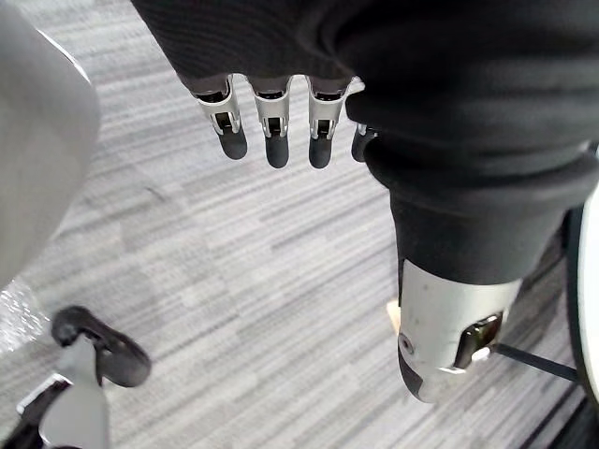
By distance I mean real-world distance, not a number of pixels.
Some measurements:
what is distance between the spot at pixel column 569, row 263 and the spot at pixel column 298, row 192
Round it.
0.52 meters
For the spot at pixel column 373, row 253 and the spot at pixel column 298, row 192, how much farther from the camera is the first? Round it.
0.10 meters
At what distance from the camera does the spot at pixel column 569, row 263 appear? Round it.
0.50 meters
From the camera's point of view, is the spot at pixel column 495, row 255 or the spot at pixel column 305, row 191 farther away?
the spot at pixel column 305, row 191
